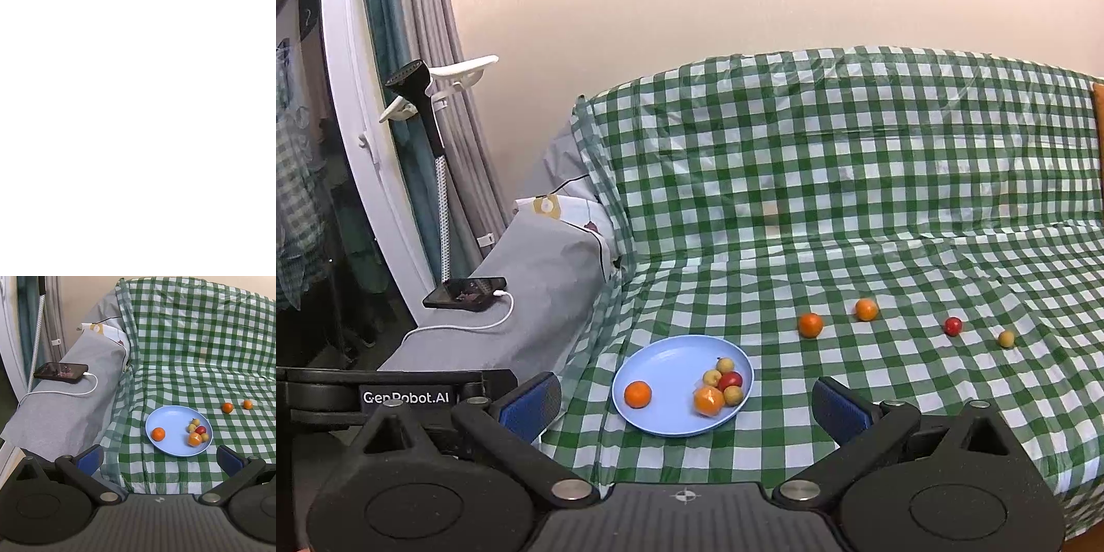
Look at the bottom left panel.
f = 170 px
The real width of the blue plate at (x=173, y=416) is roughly 19.5 centimetres.
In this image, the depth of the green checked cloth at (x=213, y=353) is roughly 79.8 centimetres.
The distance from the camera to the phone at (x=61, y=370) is 40.2 centimetres.
